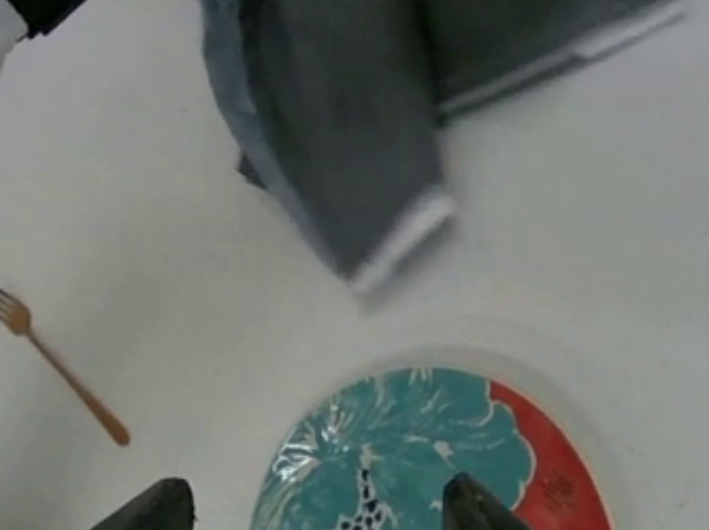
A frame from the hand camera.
Tell me the along-axis distance from the gripper's tips to the cloth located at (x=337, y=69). Report lengths in inches.
around 13.1 inches
